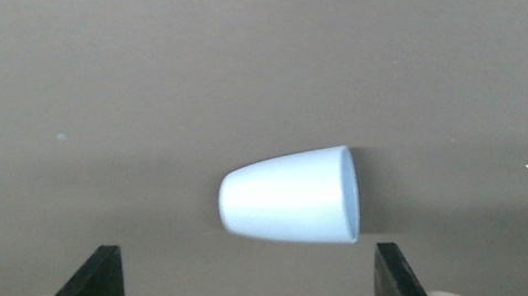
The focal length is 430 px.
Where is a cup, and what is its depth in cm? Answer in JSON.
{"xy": [292, 198], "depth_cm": 33.4}
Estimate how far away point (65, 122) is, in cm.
43.8
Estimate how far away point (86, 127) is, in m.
0.435
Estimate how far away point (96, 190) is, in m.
0.443
